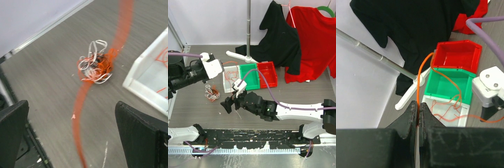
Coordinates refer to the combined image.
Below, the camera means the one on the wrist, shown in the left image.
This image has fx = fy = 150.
[request] Along the approach axis only, how far from the fingertips to the white bin at pixel (147,98)?
1. 18.7 centimeters
2. 10.0 centimeters
[reply] 2
[request] How far across, left or right, is the white bin at pixel (147,98) from the jaws?
1. 16.0 centimeters to the right
2. 16.0 centimeters to the left
[reply] 1
